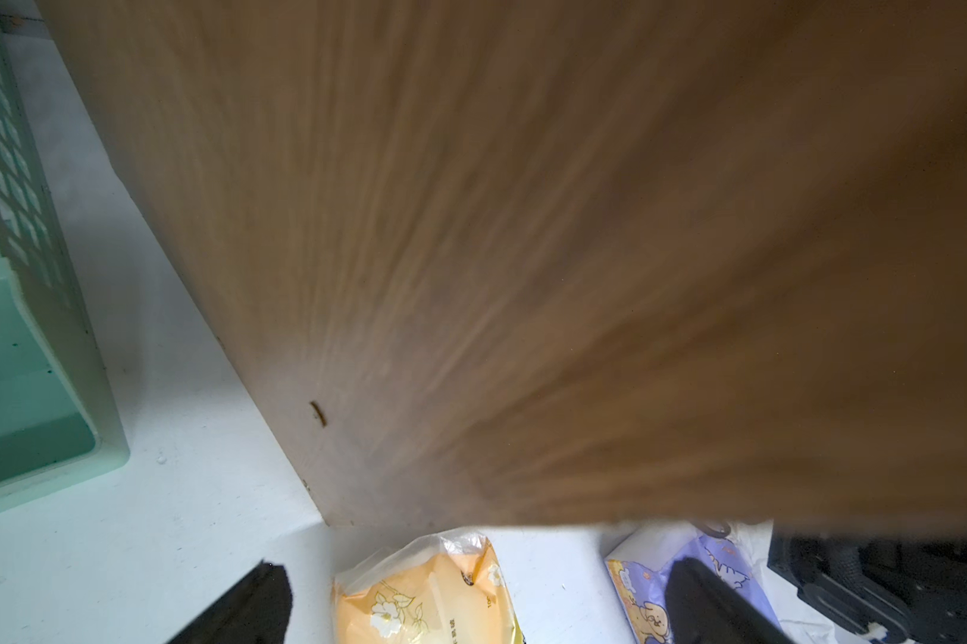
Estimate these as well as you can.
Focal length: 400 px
<question>Up or down from the gripper's aim in the wrist cam: how far to the cream-yellow bottom pack located at (430, 637), in cm?</question>
<answer>Target offset 13.8 cm down.</answer>
<question>Along the gripper's pointing direction, how far is the fingertip plane from the cream-yellow bottom pack located at (430, 637), in cm?</question>
<answer>Around 6.5 cm forward.</answer>
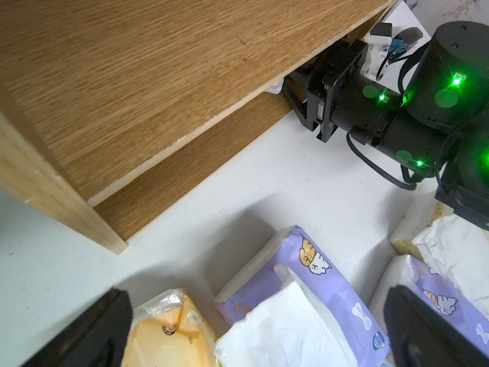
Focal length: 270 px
<question>Along the gripper's pointing direction, how far is the fingertip plane from the purple pack located at (292, 249), in cm?</question>
<answer>Around 12.3 cm forward.</answer>
